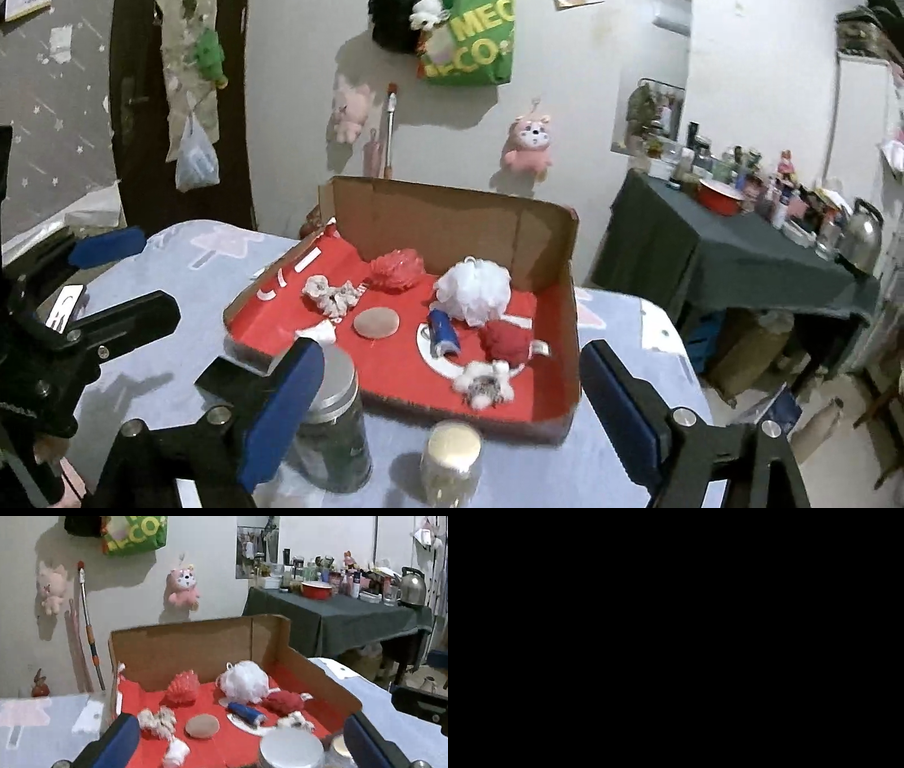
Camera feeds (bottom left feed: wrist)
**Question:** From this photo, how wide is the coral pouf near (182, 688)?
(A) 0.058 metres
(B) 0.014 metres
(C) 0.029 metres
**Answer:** A

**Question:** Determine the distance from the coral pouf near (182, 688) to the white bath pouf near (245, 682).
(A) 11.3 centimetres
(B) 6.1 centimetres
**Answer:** A

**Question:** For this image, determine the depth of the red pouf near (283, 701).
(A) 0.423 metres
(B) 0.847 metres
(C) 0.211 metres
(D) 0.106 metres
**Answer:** A

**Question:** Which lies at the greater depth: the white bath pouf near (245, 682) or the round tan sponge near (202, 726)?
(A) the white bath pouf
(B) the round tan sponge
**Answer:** A

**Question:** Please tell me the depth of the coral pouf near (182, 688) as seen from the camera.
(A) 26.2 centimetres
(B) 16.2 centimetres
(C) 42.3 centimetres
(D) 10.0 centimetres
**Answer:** C

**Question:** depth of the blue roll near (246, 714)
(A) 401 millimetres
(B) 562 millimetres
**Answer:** A

